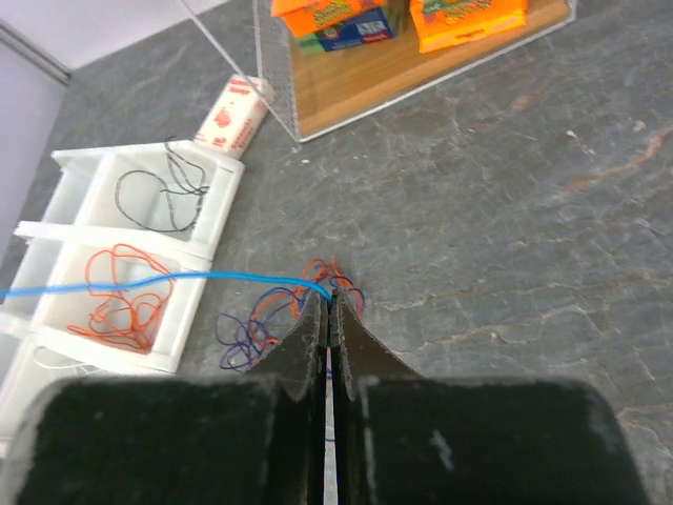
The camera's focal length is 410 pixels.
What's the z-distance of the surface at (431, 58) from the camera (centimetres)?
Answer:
Approximately 42.9 cm.
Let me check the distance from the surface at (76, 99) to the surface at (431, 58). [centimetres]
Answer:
Around 71.6 cm, point to point.
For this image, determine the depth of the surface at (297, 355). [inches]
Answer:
3.6 in or so.
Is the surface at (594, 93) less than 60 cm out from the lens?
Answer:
Yes.
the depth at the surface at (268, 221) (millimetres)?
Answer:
It's about 464 mm away.
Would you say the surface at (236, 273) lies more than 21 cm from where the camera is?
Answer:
Yes.
